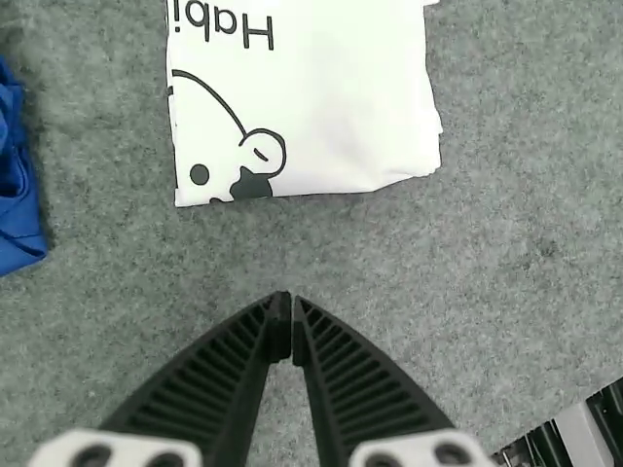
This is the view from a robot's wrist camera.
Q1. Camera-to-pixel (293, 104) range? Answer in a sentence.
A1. The depth is 24 cm.

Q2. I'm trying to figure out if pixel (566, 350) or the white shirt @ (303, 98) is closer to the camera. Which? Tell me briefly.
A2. Closer: the white shirt @ (303, 98)

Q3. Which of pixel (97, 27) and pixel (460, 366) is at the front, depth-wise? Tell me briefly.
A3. Should be pixel (97, 27).

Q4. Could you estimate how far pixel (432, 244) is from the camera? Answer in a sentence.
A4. The depth is 27 cm.

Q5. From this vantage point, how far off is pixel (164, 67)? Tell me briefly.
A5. Close to 24 cm.

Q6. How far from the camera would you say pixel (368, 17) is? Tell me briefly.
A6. About 25 cm.

